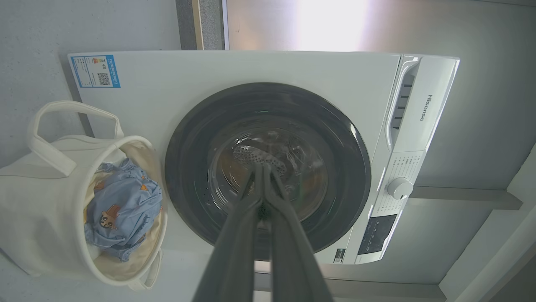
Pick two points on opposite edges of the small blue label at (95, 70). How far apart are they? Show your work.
Actual span ≈ 6.3 cm
Opposite edges: (95, 56), (96, 87)
Span in the image = sqrt((96 - 95)^2 + (87 - 56)^2) = 31 px
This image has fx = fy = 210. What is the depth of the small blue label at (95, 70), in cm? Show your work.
Depth = focal length * actual span / span in the image = 210 * 6.3 / 31 = 42.7 cm
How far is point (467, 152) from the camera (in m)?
1.182
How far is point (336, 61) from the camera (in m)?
0.368
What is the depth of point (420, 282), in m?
1.613
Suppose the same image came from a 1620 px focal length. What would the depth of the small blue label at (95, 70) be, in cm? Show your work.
Depth = focal length * actual span / span in the image = 1620 * 6.3 / 31 = 329.2 cm
